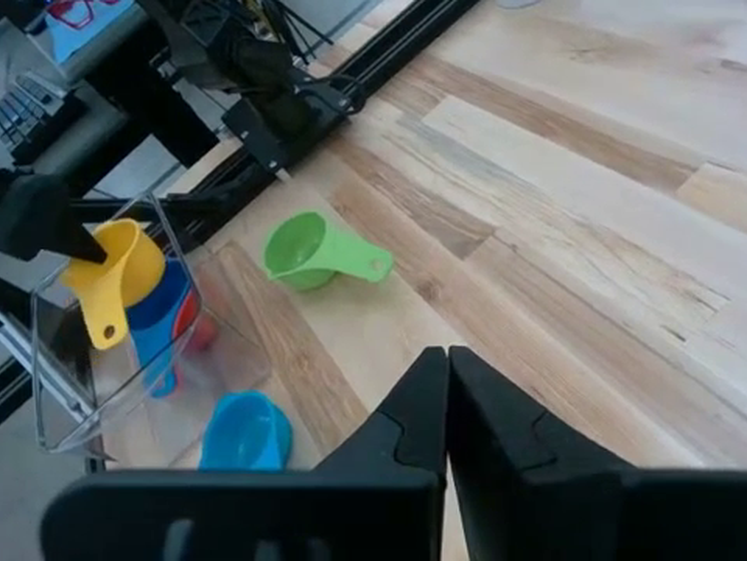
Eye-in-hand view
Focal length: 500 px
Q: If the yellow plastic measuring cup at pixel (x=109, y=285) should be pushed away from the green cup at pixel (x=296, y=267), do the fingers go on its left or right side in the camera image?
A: right
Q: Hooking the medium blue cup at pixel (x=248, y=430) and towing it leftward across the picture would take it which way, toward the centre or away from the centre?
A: away from the centre
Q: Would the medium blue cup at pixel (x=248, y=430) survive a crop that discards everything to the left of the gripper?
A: no
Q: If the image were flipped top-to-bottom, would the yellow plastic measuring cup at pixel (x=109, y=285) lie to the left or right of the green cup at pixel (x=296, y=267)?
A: left
